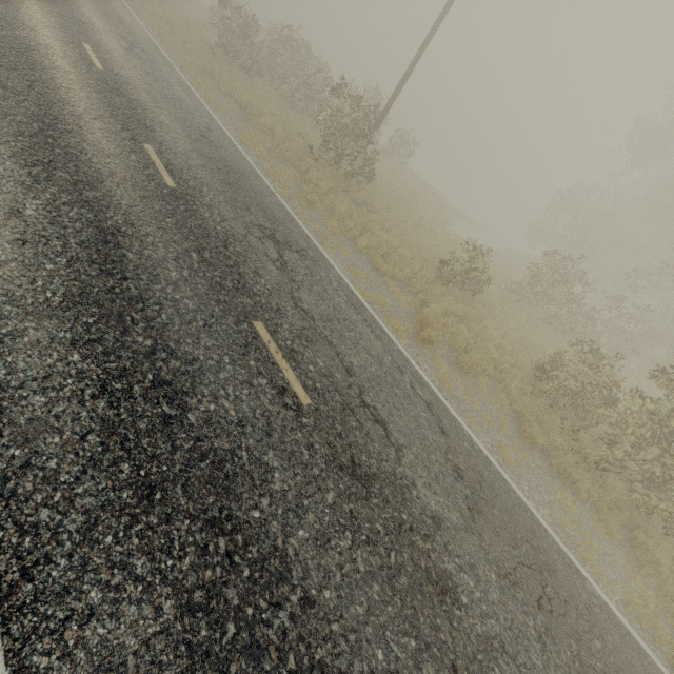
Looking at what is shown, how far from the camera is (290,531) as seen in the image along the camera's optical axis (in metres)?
3.87

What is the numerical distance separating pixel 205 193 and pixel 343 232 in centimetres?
500

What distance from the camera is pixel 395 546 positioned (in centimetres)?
442

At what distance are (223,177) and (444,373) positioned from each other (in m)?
7.98

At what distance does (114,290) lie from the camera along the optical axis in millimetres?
4867

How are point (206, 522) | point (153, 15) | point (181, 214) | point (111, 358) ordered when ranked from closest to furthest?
point (206, 522) < point (111, 358) < point (181, 214) < point (153, 15)

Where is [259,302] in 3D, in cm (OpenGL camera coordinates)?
(-146, 64, -634)

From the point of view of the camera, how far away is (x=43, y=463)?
3.19 metres

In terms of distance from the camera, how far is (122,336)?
175 inches

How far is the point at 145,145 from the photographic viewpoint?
8078 millimetres

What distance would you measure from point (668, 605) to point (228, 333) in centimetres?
1042

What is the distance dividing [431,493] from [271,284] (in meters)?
4.84

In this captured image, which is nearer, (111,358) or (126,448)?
(126,448)

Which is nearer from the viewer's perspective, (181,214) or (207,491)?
(207,491)

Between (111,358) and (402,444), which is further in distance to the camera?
(402,444)

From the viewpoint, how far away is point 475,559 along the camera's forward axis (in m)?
4.97

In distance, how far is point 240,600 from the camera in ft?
10.6

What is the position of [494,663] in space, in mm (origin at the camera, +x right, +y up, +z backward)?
(1898, -3942, -4062)

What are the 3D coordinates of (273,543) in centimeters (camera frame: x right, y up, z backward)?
(-70, -227, -370)

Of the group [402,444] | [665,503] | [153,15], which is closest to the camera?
[402,444]

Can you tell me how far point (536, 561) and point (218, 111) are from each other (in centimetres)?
1727

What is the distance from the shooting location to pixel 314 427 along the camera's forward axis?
199 inches

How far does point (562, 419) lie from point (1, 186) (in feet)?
43.7
